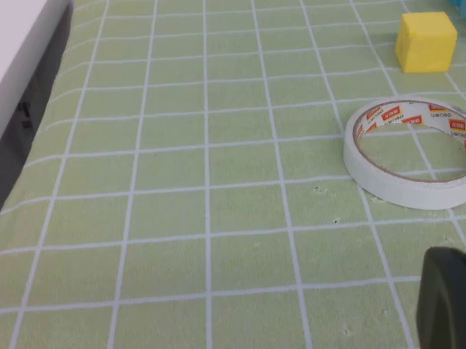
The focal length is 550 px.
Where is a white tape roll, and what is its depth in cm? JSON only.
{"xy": [417, 153], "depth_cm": 38.1}
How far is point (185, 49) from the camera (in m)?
0.50
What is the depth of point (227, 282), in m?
0.30
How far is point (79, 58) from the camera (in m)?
0.50
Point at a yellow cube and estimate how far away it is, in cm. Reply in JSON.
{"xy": [424, 41], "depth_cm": 44.0}
